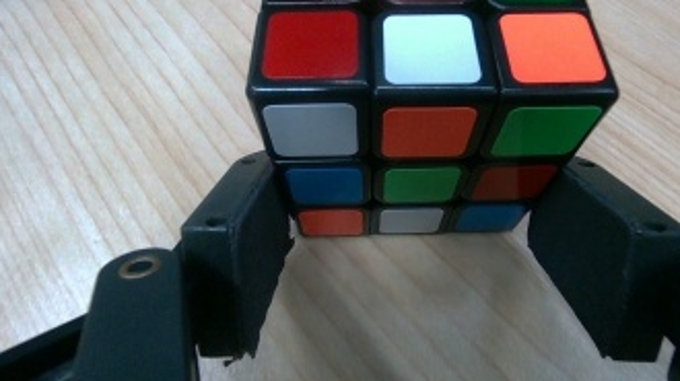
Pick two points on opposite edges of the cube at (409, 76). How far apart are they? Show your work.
Physical size ≈ 5.2 cm
Edges: (248, 76), (613, 76)
Size in pixels = 613 − 248 = 365 px
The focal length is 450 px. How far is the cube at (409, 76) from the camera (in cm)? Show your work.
Distance from the camera = focal length × physical size / size in pixels = 450 × 5.2 / 365 = 6.4 cm
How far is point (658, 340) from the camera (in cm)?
6.8
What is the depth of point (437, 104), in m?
0.063
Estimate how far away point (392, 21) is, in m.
0.068
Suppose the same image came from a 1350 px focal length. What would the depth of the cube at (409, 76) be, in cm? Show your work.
Distance from the camera = focal length × physical size / size in pixels = 1350 × 5.2 / 365 = 19.2 cm
